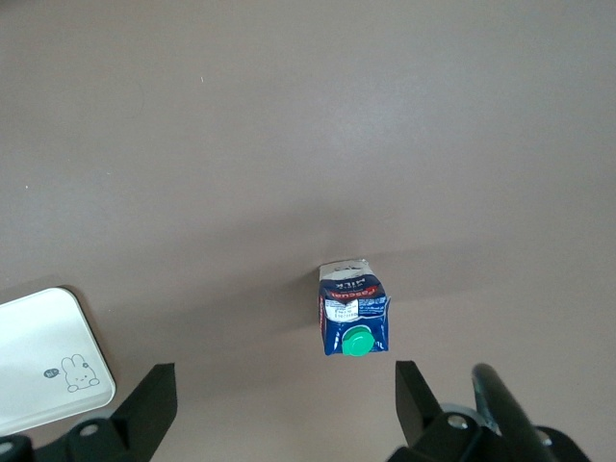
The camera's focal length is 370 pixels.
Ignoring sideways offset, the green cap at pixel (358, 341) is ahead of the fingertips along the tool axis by 21 cm.
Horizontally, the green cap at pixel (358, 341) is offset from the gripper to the right.
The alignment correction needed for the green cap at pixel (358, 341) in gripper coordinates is 6 cm to the right and 8 cm down.
